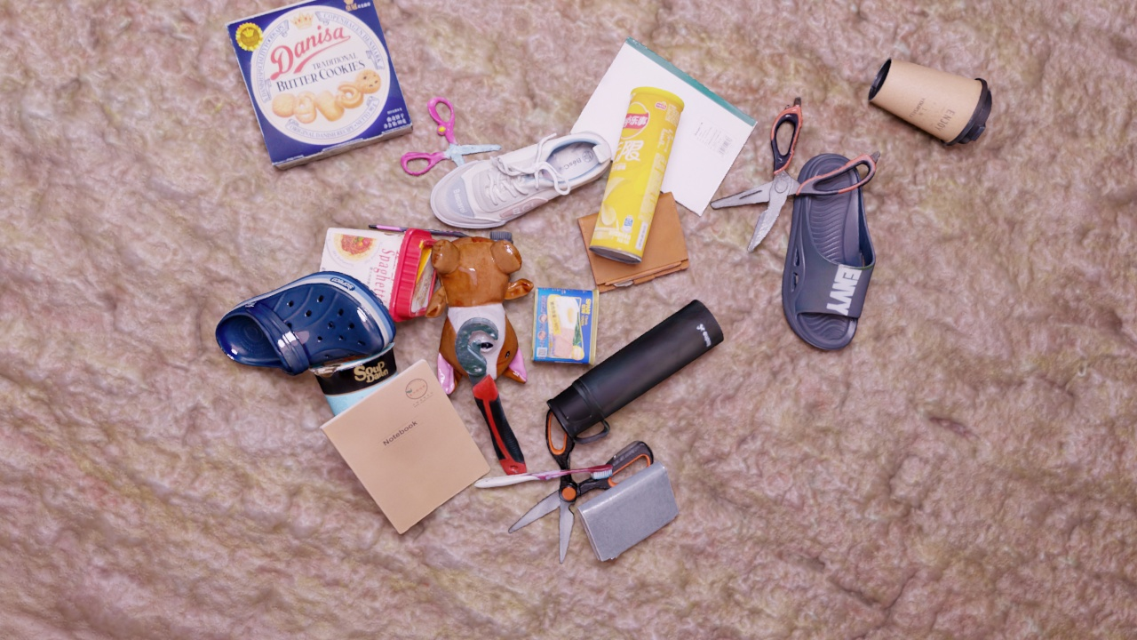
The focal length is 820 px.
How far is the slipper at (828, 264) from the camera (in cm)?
109.1
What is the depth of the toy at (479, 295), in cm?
103.5
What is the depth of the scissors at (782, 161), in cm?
108.1
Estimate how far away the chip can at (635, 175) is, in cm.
103.2
